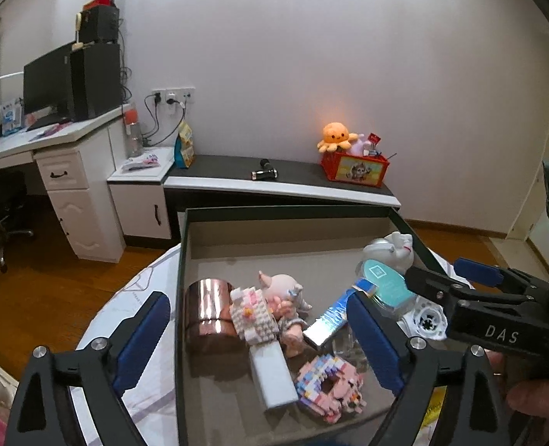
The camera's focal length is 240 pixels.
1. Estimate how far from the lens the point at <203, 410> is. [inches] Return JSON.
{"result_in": 5.3}
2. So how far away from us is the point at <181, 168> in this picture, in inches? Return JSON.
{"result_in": 43.2}
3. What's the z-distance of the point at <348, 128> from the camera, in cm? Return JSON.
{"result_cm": 122.4}
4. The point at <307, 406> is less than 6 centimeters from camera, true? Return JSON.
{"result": false}
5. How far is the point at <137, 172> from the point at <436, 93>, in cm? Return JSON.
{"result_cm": 176.2}
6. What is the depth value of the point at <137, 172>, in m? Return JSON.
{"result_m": 0.959}
